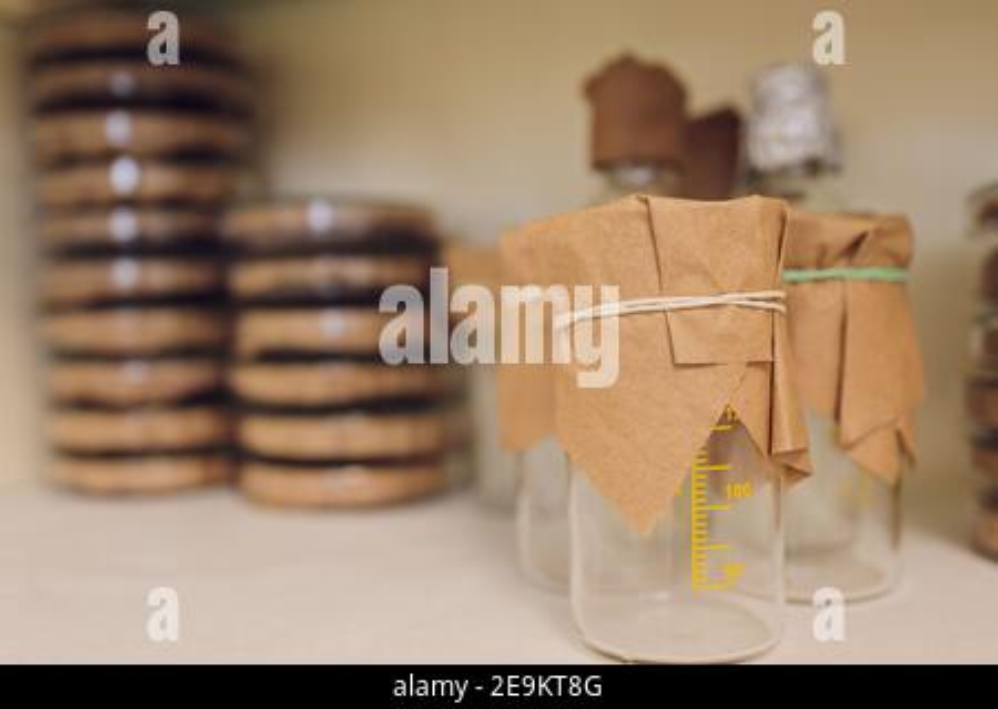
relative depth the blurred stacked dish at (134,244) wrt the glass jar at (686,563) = 7.2 inches
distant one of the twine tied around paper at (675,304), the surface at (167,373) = The surface at (167,373)
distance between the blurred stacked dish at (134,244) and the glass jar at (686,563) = 11.6 inches
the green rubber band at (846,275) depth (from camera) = 17.5 inches
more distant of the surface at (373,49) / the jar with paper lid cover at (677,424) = The surface at (373,49)
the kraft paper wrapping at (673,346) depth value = 15.2 inches
